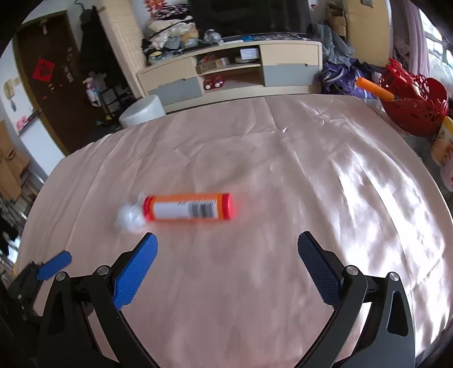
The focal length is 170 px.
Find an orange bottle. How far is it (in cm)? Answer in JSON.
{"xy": [188, 207], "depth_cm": 16.9}
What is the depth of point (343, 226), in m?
0.142
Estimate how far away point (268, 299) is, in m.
0.119
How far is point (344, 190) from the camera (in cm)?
16.6
